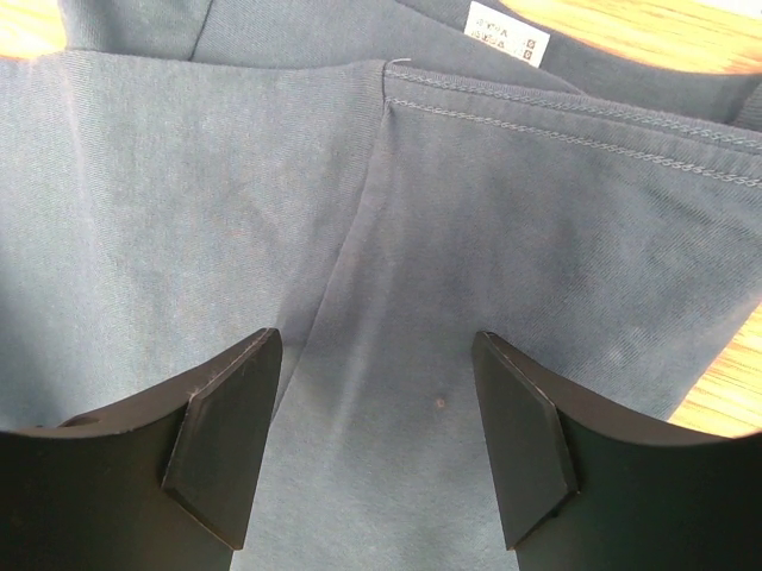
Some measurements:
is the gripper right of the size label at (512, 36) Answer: no
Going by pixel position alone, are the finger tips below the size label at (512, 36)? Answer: Yes.
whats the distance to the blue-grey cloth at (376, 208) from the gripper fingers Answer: Around 4.3 cm, I'd say.
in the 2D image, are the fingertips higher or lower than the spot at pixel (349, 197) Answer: In the 2D image, the fingertips appear lower than the spot at pixel (349, 197).
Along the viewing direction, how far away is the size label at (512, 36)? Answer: Maybe 14.0 cm.
